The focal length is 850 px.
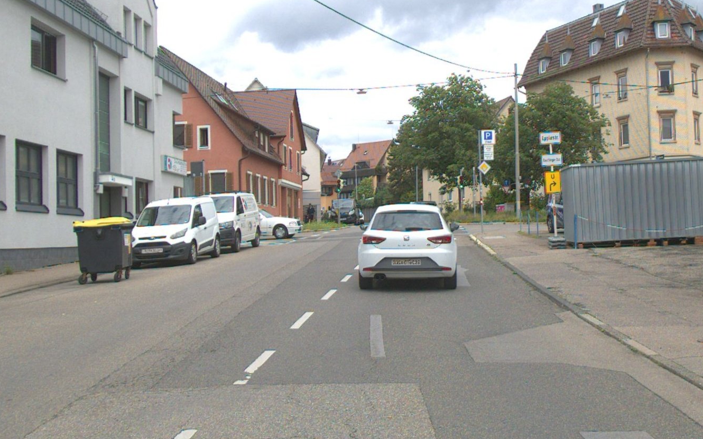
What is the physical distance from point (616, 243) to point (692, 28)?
43390mm

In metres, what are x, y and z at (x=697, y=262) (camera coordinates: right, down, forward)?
(7.25, 0.87, 17.53)

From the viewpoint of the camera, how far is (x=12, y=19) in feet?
73.8

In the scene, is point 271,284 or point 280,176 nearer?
point 271,284

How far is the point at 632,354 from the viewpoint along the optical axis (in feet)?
28.1

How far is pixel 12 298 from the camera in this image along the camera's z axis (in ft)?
55.0

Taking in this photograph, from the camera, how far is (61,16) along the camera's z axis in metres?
24.8

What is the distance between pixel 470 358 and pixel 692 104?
56540 mm

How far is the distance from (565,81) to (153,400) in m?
64.6

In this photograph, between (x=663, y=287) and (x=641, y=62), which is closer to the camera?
(x=663, y=287)

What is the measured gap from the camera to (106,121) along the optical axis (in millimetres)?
29958

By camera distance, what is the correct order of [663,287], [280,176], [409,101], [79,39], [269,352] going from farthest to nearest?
1. [409,101]
2. [280,176]
3. [79,39]
4. [663,287]
5. [269,352]

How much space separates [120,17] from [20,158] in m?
8.51

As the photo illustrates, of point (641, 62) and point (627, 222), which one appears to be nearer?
point (627, 222)

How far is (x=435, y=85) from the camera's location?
6464 cm

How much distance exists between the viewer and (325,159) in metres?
78.9

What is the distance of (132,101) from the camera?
31.4 meters

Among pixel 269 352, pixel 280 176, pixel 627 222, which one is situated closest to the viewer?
pixel 269 352

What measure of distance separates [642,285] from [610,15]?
55.7 m

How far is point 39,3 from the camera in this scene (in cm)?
2358

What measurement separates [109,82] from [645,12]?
144 feet

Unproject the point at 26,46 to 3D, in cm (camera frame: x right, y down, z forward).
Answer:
(-864, -441, 2322)

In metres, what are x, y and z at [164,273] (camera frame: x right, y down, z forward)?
(-4.56, 1.25, 21.26)
